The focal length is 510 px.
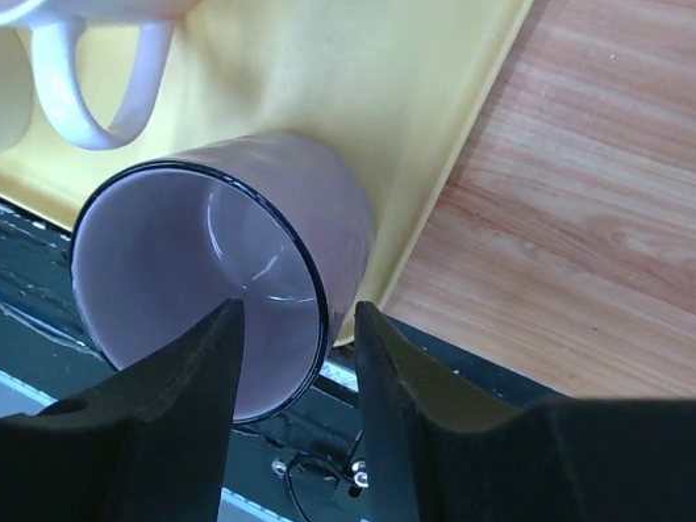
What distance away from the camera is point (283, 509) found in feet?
0.993

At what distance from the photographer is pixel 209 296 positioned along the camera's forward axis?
213 mm

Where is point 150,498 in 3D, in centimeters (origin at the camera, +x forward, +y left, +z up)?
(6.9, 2.7, -3.2)

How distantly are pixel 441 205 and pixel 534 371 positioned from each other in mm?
87

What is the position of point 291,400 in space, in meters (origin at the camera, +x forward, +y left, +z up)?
(0.156, 0.017, -0.042)

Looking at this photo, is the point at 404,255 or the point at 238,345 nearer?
the point at 238,345

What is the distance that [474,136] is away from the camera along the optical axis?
0.202 metres

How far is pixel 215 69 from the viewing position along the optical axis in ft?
0.697

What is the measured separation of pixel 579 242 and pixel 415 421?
0.165m

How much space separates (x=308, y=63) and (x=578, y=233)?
12.7 cm

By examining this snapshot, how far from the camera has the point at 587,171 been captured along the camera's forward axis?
19.7cm

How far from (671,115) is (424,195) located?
91mm

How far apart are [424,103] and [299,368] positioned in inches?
4.35

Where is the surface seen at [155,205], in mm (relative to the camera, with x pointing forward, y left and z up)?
(182, 70, 20)

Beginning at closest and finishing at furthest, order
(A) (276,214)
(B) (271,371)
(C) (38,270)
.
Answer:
(A) (276,214)
(B) (271,371)
(C) (38,270)

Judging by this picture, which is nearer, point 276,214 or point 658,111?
point 276,214

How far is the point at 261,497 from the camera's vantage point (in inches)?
11.94

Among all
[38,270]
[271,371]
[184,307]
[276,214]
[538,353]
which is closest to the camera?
[276,214]

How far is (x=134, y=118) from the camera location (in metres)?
0.173

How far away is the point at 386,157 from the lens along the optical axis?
20.9 cm

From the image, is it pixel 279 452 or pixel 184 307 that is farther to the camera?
pixel 279 452

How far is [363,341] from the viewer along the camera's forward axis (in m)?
0.125

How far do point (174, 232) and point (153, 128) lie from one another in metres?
0.062
